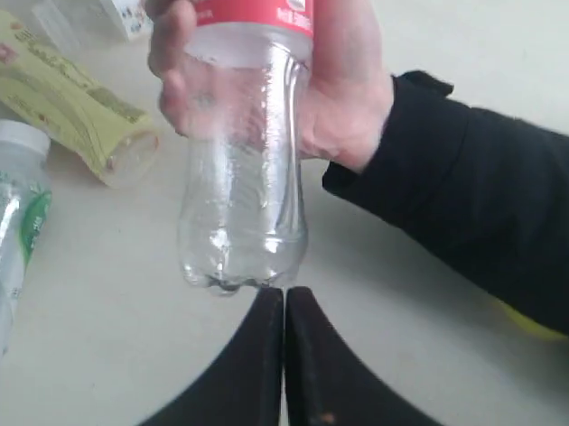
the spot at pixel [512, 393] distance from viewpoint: 0.373 m
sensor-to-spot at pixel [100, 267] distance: 0.367 m
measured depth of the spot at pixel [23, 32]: 0.346 m
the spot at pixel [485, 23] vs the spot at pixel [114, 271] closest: the spot at pixel [114, 271]
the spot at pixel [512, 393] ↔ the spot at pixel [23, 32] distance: 0.487 m
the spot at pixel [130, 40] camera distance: 0.408 m
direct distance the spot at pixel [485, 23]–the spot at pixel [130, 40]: 0.354 m
